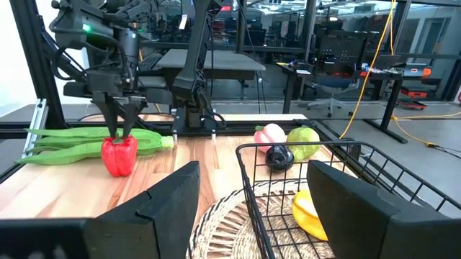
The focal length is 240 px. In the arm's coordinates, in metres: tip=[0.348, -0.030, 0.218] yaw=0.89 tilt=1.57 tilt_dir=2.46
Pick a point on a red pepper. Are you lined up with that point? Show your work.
Red pepper: pixel (119, 155)
Going straight down, the gripper lands: below the picture
Gap right in the picture ≈ -0.216 m
Gap up in the picture ≈ 0.296 m
Picture right, in the arm's axes = (cos(yaw), sin(yaw)) = (cos(0.89), sin(0.89)) = (0.629, 0.777)
Picture up, in the arm's axes = (-sin(yaw), cos(yaw)) = (-0.777, 0.629)
Move = gap right × picture right + gap up × picture up = -0.216 × (0.629, 0.777) + 0.296 × (-0.777, 0.629) = (-0.366, 0.018) m
Goal = tip + move = (0.348, -0.030) + (-0.366, 0.018) = (-0.018, -0.012) m
Distance to move = √((-0.366)² + 0.018²) = 0.366 m
Lined up (within 0.02 m)? 0.366 ≥ 0.02, so no
